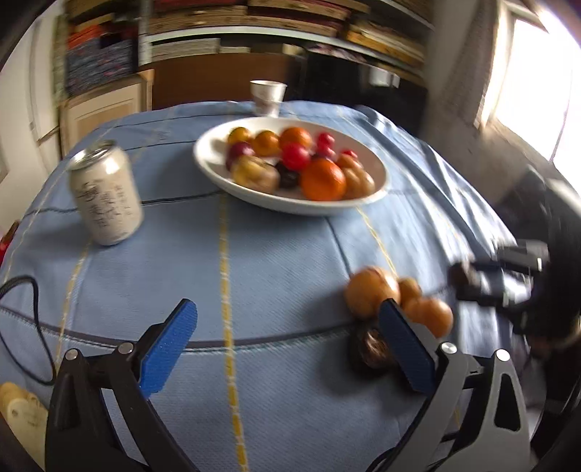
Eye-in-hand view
Set the gripper width for the red tomato at column 295, row 154: how wide is it, in centimetres? Approx. 3.1 cm
How far away from the viewer does the white bowl at column 210, row 148 sit, in centimetres? Approx. 27.4 cm
whats closer to the camera the paper cup at column 267, row 92 or the red tomato at column 295, row 154 The red tomato
